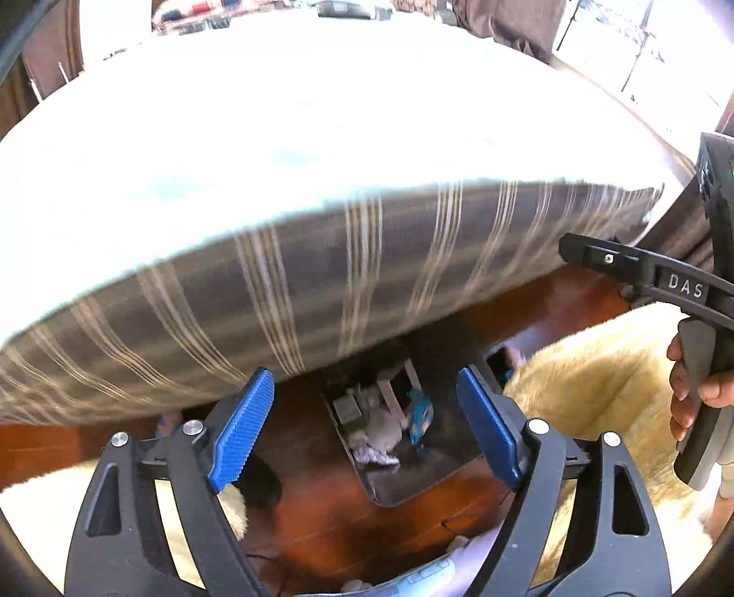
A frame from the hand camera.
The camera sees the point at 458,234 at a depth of 0.13 metres.
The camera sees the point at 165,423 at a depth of 0.33 metres.
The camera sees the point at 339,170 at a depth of 0.09 metres.
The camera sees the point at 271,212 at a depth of 0.08 metres.
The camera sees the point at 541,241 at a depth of 0.18 metres.
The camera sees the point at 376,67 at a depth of 0.08 metres.
